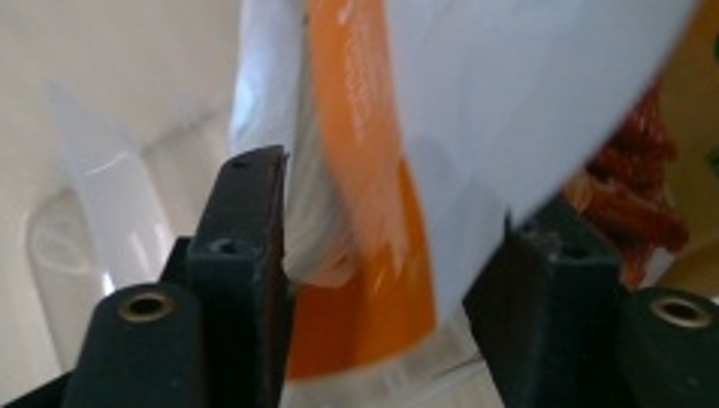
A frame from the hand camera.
The distance between the lens and the spot at 702,104 is 4.7 inches.
Between the spot at 19,343 and the spot at 339,406, the distance is 4.6 inches.
From the look of it, the spot at 339,406 is 8.6 inches from the camera.
As the crow flies, the spot at 37,155 to the spot at 702,104 is 8.4 inches.
